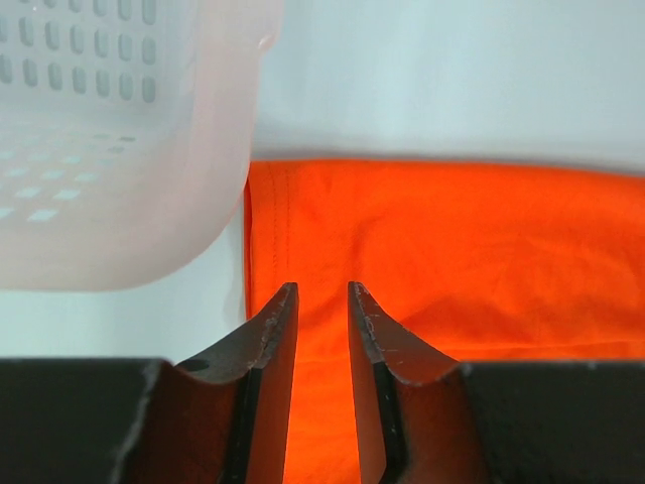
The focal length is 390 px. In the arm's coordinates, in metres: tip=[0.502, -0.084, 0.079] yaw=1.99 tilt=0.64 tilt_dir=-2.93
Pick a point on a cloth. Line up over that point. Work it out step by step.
Cloth: pixel (498, 261)
Where the gripper would land: (305, 251)
Offset right in the picture ≈ 0.116 m
Offset up in the picture ≈ -0.013 m
Picture right, in the arm's axes = (cos(yaw), sin(yaw)) = (cos(1.99), sin(1.99)) = (-0.407, 0.913)
Picture up, in the arm's axes = (-sin(yaw), cos(yaw)) = (-0.913, -0.407)
Move = offset right · picture right + offset up · picture up = 0.116 · (-0.407, 0.913) + (-0.013) · (-0.913, -0.407) = (-0.035, 0.111) m
New position = tip + move = (0.502, -0.084) + (-0.035, 0.111) = (0.467, 0.027) m
Distance to move = √((-0.035)² + 0.111²) = 0.116 m
Lined up before the move (within 0.02 m)? 0.116 ≥ 0.02, so no
